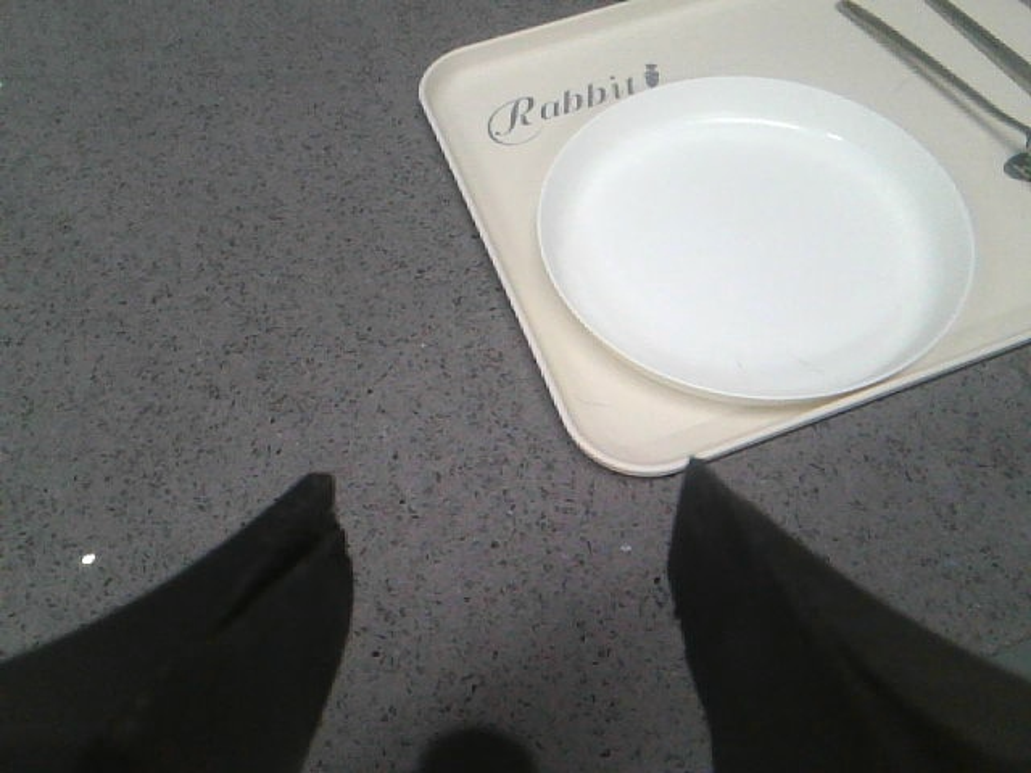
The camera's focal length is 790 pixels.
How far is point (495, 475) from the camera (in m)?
0.308
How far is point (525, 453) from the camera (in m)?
0.313
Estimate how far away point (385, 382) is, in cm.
33.4
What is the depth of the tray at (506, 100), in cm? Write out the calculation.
Actual size: about 25.4 cm
Opposite edges: (503, 283), (974, 111)
Size in pixels = sqrt((974 - 503)^2 + (283 - 111)^2) = 501 px
Depth = focal length * actual size / size in pixels = 790 * 25.4 / 501 = 40.1 cm
